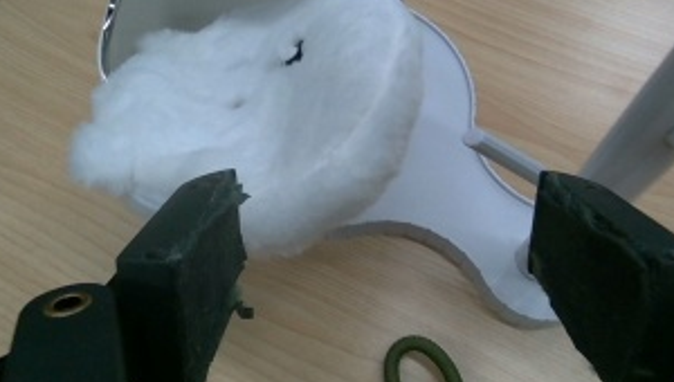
Query: What depth does the camera see point (535, 50) at? Measure in mm.
Result: Approx. 309 mm
Query: What depth does the camera see point (108, 232) at? Measure in mm.
Result: Approx. 265 mm
Query: What depth does the camera see point (362, 120) at? Measure in mm.
Result: Approx. 144 mm
Query: What depth does the camera see the fluffy white wad at (254, 133) at? Measure in mm.
Result: Approx. 160 mm
Query: What depth does the camera see point (472, 113) at? Measure in mm.
Result: Approx. 271 mm
